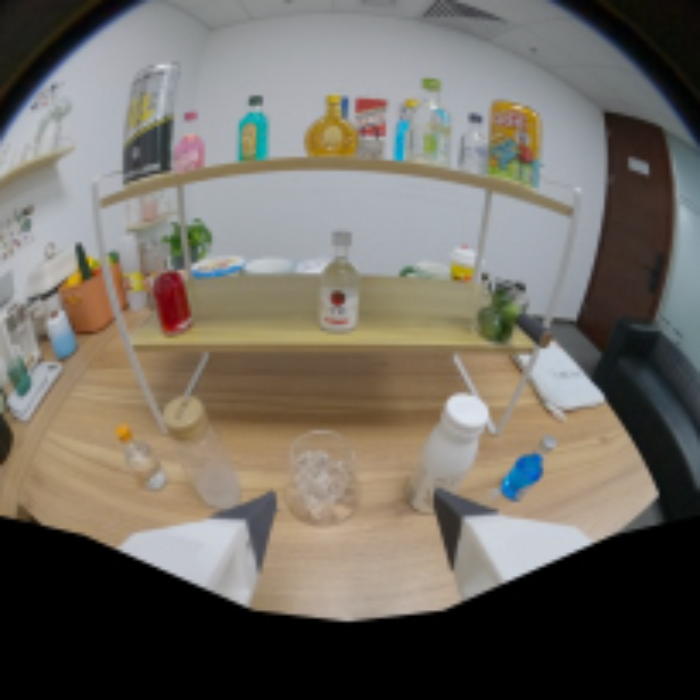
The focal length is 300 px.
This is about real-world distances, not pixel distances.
The direct distance between the spot at pixel (435, 223) and the spot at pixel (319, 107) works out to 118 cm.
From the look of it, the spot at pixel (435, 223) is 197 cm from the camera.
In camera coordinates, the spot at pixel (479, 223) has a depth of 196 cm.
As the crow flies, the spot at pixel (582, 350) to the spot at pixel (210, 445) is 296 cm.
Measured in 3D, the distance from the spot at pixel (479, 223) to the spot at pixel (257, 414) is 218 cm.
The estimated depth of the spot at pixel (319, 107) from the camera is 146 cm.
